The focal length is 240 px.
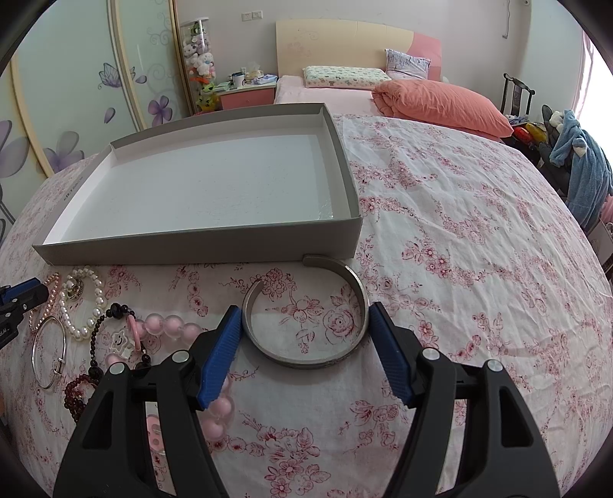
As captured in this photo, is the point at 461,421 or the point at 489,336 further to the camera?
the point at 489,336

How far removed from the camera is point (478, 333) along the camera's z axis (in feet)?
0.36

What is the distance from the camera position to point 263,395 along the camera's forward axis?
0.320ft

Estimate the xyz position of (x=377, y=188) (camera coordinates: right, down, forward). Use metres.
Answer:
(0.061, -0.052, 0.192)

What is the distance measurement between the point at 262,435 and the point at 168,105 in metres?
2.15

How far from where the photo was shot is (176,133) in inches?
10.06

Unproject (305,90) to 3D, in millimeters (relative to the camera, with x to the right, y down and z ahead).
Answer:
(-5, -1055, 1331)

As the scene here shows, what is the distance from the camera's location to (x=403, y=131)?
0.901ft

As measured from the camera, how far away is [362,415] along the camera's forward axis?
90 mm

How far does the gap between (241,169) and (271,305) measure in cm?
14.2

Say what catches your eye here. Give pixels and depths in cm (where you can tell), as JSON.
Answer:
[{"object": "wide silver cuff", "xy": [307, 358], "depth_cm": 11.0}, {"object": "nightstand", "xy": [245, 96], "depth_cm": 154.2}, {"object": "white pearl bracelet", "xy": [82, 330]}, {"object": "pink bead bracelet", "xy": [172, 326]}, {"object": "orange quilt", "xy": [441, 102], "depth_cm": 79.7}, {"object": "empty grey box", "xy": [199, 245], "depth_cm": 12.7}]

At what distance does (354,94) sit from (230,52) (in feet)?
4.03

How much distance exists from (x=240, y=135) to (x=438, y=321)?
27.8 cm

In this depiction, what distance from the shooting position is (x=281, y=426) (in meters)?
0.09

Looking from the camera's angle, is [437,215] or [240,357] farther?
[437,215]

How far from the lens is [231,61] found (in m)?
1.53

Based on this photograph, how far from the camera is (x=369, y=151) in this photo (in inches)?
9.23

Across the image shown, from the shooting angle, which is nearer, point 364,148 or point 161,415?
point 161,415
